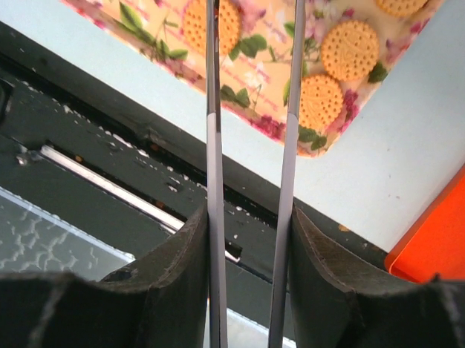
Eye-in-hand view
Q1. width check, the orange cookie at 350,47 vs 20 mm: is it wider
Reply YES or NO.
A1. YES.

